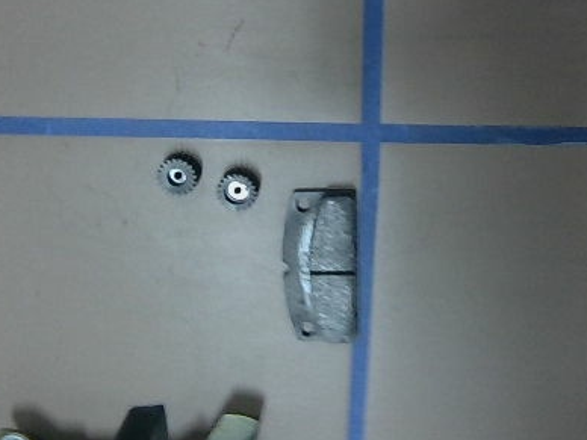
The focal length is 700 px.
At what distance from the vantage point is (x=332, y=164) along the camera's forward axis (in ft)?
1.215

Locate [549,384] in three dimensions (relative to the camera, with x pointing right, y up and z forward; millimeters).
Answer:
(147, -94, 405)

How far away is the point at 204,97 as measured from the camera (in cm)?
36.4

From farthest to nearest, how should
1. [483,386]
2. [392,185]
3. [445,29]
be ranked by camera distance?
[483,386] > [392,185] > [445,29]

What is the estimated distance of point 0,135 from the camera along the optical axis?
382 millimetres

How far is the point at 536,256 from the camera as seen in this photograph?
0.378m

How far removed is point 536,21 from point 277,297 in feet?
0.661

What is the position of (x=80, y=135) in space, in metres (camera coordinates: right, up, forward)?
(-0.113, 0.045, 0.378)

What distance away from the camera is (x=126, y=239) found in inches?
15.63

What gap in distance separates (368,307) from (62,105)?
0.199 metres

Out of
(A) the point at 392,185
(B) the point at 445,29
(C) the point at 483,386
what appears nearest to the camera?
(B) the point at 445,29

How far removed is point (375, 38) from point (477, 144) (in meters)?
0.076

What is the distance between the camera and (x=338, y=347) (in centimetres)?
40.9

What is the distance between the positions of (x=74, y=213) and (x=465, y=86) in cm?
22.2

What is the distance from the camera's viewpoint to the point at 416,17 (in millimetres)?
340

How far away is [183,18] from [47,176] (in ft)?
0.381

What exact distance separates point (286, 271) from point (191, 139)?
0.089 m

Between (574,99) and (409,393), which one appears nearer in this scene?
(574,99)

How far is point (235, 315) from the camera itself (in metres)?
0.407

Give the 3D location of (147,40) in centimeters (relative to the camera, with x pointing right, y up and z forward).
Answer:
(-7.5, 9.2, 35.6)

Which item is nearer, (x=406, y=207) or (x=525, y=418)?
(x=406, y=207)

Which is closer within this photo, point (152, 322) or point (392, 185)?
point (392, 185)

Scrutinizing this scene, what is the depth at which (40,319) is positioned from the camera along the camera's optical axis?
0.420m
